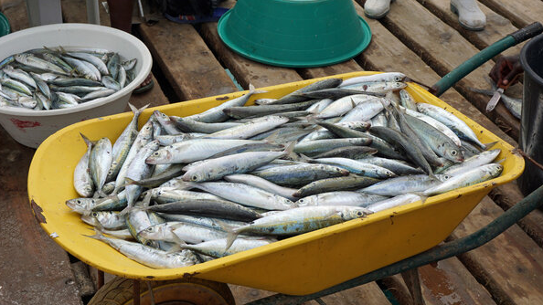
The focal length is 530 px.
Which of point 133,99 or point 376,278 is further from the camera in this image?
point 133,99

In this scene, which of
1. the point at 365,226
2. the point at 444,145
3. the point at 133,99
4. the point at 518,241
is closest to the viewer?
the point at 365,226

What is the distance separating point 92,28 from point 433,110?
7.15 feet

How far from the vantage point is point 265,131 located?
7.30 feet

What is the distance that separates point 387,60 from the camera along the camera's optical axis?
412cm

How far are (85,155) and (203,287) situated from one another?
0.73 m

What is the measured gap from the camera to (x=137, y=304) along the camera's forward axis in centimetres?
169

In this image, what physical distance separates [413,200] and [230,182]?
65 centimetres

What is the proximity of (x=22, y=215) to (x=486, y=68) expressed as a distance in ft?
11.1

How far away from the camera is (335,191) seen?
1929mm

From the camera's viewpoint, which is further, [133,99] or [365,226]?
[133,99]

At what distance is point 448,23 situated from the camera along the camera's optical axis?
465cm

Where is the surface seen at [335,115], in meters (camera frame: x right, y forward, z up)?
(0.28, 2.35, 0.16)

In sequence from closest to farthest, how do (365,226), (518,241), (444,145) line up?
(365,226) < (444,145) < (518,241)

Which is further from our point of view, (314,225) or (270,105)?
(270,105)

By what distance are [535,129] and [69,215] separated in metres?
2.23

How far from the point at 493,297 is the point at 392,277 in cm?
50

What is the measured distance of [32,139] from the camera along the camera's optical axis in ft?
9.58

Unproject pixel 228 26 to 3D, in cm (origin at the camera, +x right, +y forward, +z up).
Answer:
(-33, 417, 98)

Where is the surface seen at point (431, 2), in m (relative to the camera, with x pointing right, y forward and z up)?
(1.46, 4.88, 1.38)

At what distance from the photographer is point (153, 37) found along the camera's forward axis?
426 cm

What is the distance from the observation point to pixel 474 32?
445 centimetres

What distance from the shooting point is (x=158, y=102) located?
367 centimetres
